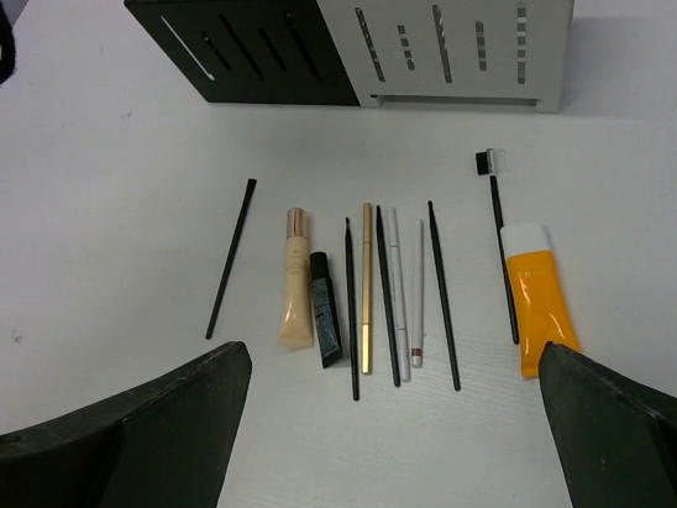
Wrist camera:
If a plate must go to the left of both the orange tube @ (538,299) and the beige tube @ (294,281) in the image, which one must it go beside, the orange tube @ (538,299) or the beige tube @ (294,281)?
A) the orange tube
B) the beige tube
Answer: B
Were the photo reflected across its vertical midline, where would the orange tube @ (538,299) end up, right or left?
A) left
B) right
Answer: A
